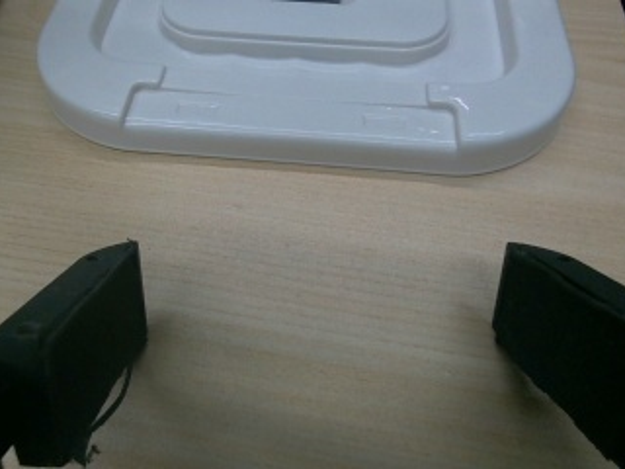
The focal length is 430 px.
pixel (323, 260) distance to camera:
4.5 in
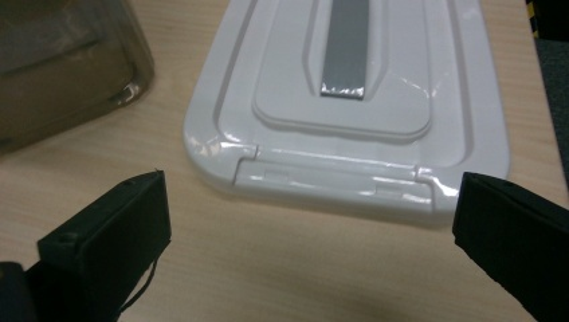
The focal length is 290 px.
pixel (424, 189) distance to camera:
5.4 in
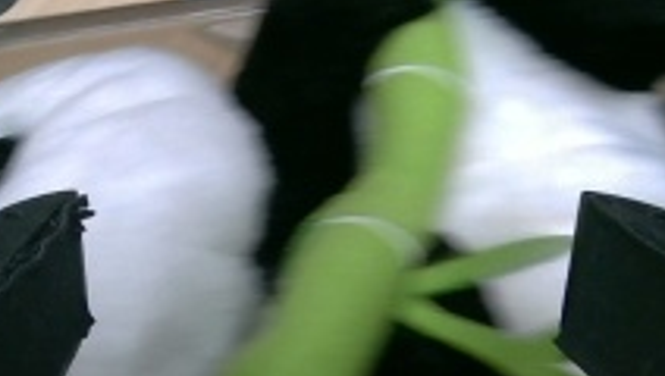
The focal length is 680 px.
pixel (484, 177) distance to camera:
5.7 in
